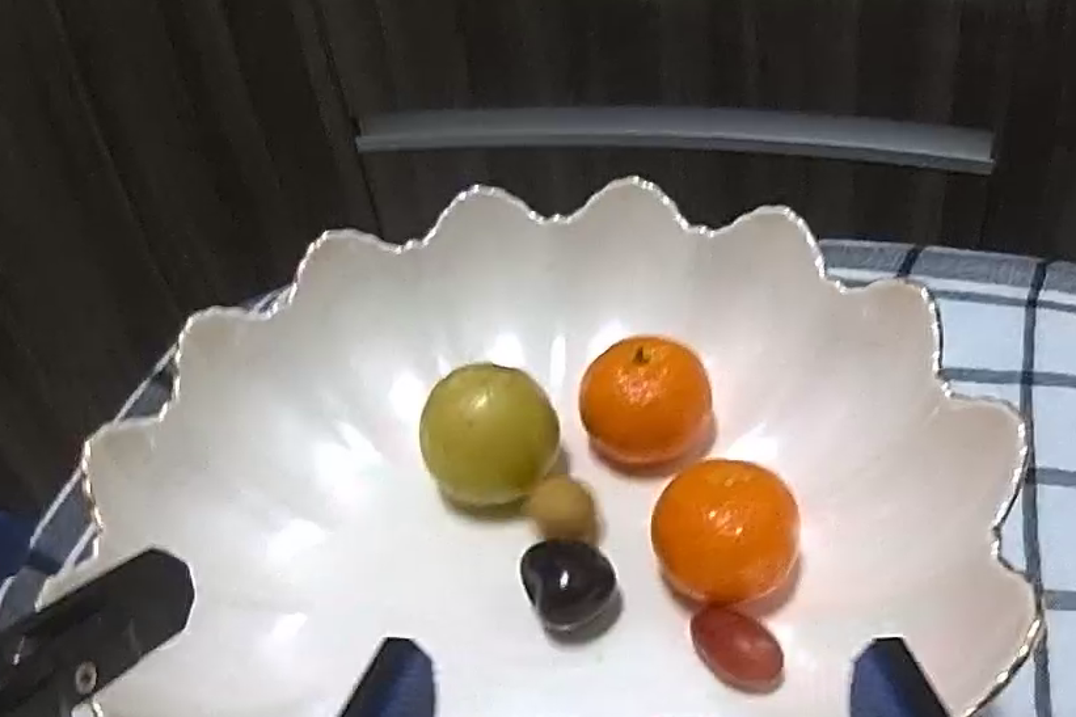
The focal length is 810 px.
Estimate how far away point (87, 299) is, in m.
0.812
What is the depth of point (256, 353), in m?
0.280
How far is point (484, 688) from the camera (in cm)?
23.1
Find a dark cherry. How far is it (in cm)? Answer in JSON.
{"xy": [568, 580], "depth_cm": 23.2}
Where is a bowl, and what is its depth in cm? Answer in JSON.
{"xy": [277, 472], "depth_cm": 27.8}
